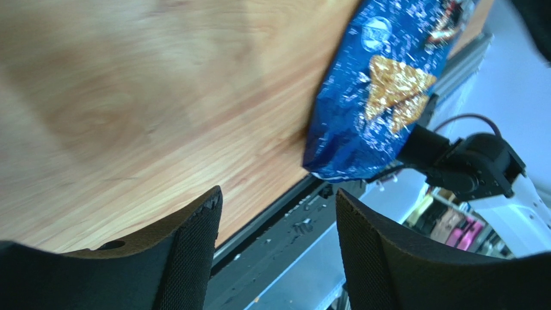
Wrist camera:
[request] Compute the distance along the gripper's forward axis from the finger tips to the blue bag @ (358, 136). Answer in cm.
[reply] Approx. 11.0 centimetres
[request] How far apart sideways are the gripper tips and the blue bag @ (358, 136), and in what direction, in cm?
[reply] Right by 7.7 centimetres
